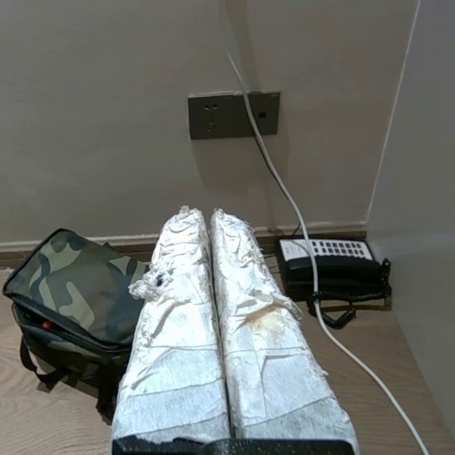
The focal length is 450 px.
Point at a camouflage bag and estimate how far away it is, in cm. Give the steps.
Location: (72, 292)
Edge pixels: (46, 385), (90, 240)
Apparent size = √((90 − 46)² + (385 − 240)²) = 152 px
Physical size ≈ 29.9 cm
Distance from the camera = focal length × physical size ÷ apparent size = 450 × 29.9 ÷ 152 = 88.5 cm
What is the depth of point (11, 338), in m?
0.979
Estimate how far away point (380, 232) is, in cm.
98.4
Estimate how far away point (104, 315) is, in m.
0.785
